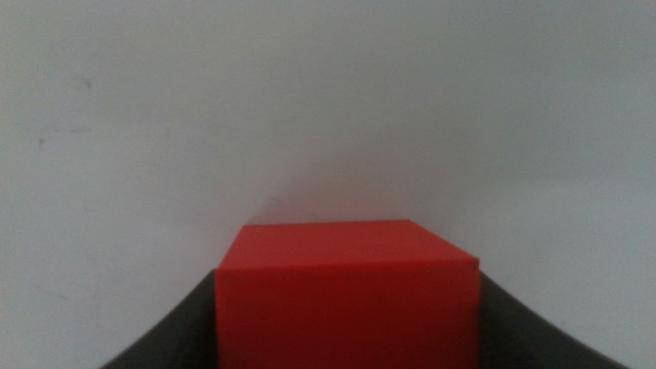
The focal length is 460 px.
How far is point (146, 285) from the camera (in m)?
0.133
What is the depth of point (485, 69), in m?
0.142
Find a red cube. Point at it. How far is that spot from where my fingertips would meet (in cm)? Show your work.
Where the fingertips would meet: pixel (347, 298), depth ≈ 11.9 cm
Red cube: pixel (346, 295), depth ≈ 9.1 cm
Forward = object depth − fingertip depth = 9.1 − 11.9 = -2.8 cm
Right of the fingertips ≈ -0.1 cm
Down from the fingertips ≈ -0.7 cm
Straight-line distance = √(forward² + right² + down²) = √((-2.8)² + (-0.1)² + (-0.7)²) = 2.9 cm
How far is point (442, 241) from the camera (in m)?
0.114
